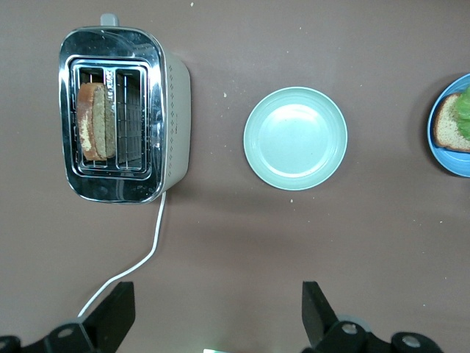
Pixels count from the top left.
> From which side should air be blown at the toaster to move it toward the photo's middle, left or right?
left
> Which half of the picture (left or right) would you mask so that the toaster stays visible?
right
